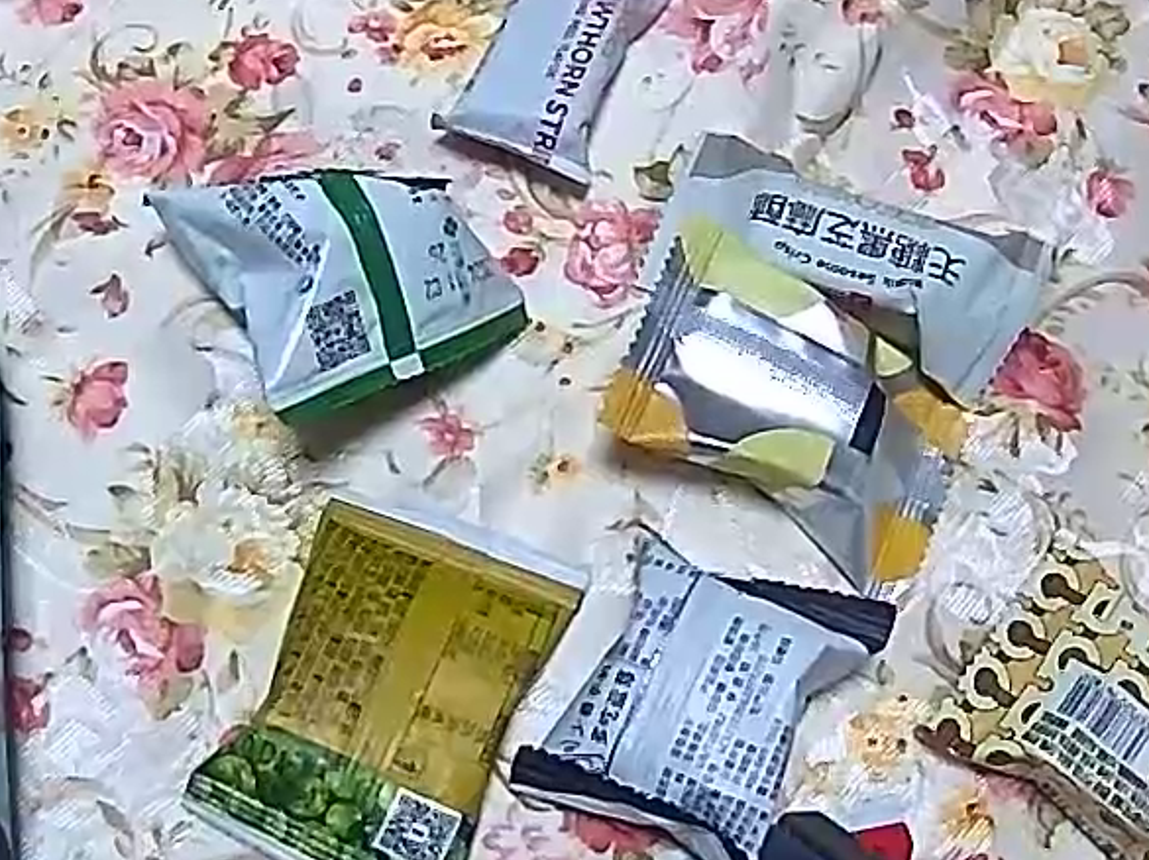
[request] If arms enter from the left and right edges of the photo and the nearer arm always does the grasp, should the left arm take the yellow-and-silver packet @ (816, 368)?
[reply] no
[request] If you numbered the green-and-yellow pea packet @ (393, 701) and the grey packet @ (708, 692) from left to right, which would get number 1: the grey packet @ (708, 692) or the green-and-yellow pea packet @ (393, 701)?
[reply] the green-and-yellow pea packet
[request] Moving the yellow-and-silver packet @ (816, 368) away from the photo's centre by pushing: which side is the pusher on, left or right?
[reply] left
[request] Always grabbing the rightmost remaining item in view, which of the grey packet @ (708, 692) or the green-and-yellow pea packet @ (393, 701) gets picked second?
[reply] the green-and-yellow pea packet
